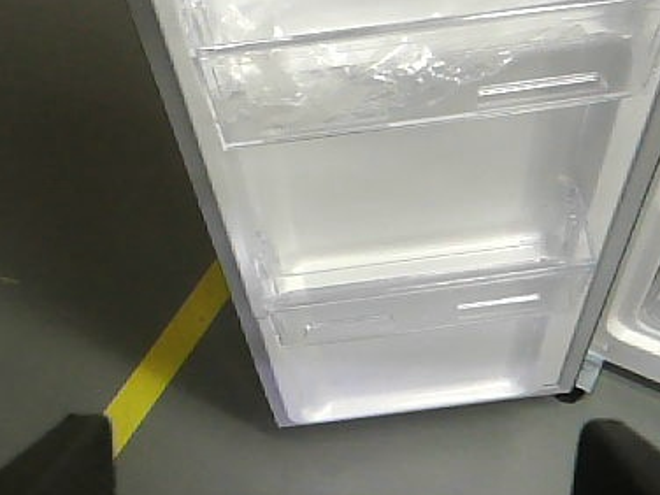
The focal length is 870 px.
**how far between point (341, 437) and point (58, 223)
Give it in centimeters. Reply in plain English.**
approx 61.2cm

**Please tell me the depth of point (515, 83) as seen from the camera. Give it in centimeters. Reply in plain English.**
Point (515, 83) sits about 56.2cm away.

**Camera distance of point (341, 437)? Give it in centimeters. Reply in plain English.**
It's about 117.4cm away.

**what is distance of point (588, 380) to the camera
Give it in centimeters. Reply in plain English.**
I'd say 111.2cm.

